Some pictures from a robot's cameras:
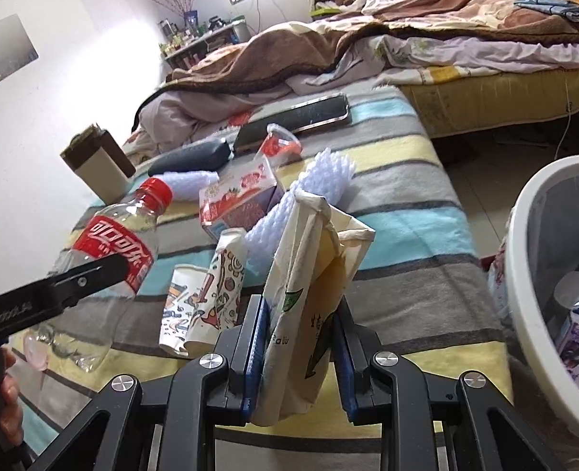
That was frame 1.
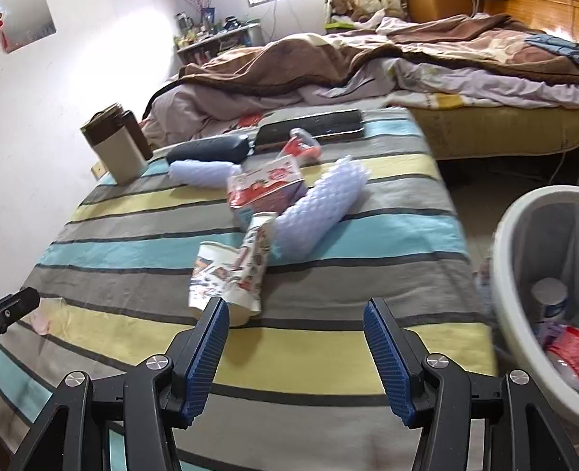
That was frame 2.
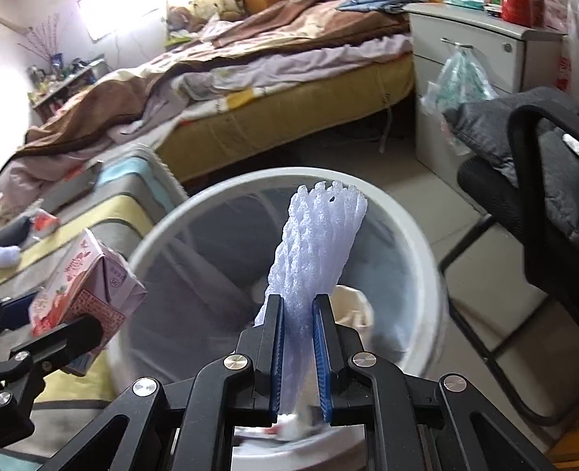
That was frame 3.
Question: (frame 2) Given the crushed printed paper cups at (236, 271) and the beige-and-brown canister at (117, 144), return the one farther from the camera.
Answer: beige-and-brown canister

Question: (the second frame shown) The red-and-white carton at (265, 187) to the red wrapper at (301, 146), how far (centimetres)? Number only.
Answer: 9.3

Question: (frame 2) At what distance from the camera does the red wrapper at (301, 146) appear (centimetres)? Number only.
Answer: 33.2

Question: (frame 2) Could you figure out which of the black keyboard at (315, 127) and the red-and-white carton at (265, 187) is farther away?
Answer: black keyboard

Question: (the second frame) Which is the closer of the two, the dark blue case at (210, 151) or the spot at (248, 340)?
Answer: spot at (248, 340)

